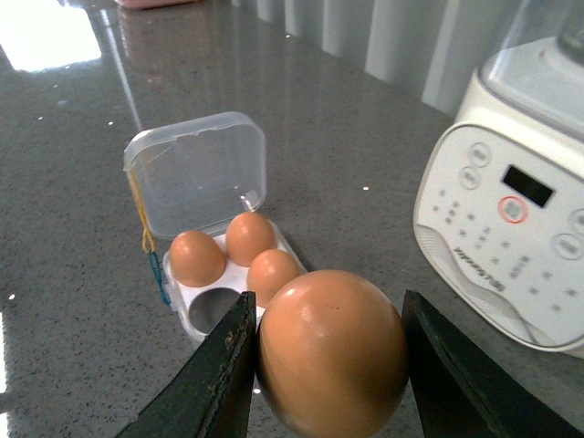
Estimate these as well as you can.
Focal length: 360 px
What depth would a depth sensor at the camera report for the surface at (107, 267)? In cm, please. Return JSON.
Answer:
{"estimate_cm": 34.0}
How far back from the lens is the surface at (325, 384)? In cm, please. Return JSON.
Answer:
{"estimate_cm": 7.9}
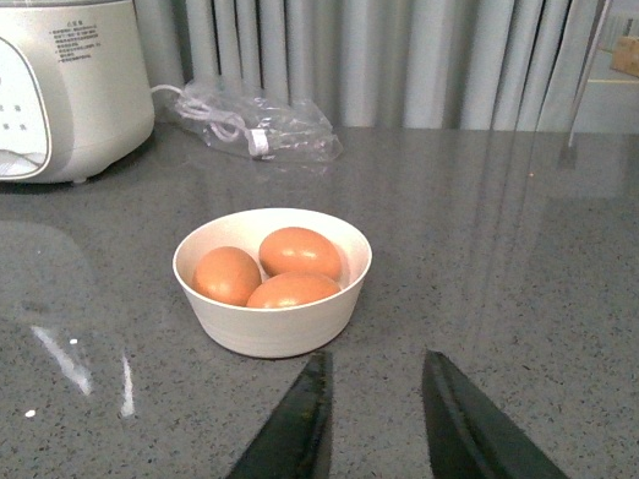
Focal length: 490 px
What depth would a depth sensor at the camera report for the surface at (553, 180)? In cm, please. Return JSON.
Answer:
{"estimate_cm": 53.3}
How far back from the lens is the surface at (465, 197)? In cm, please. Return JSON.
Answer:
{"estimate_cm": 49.2}
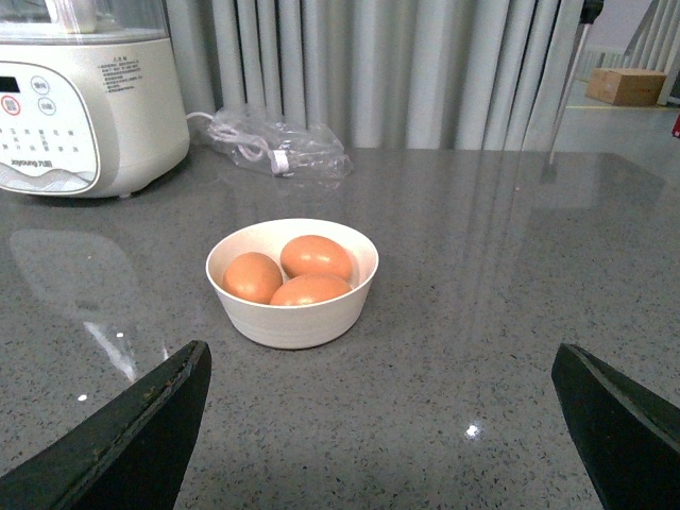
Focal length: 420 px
What depth would a depth sensor at the camera report for the surface at (120, 189)? In cm, please. Return JSON.
Answer:
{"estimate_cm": 48.4}
How far back from the lens is the surface at (420, 337)? In cm, please. Return JSON.
Answer:
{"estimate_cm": 29.7}
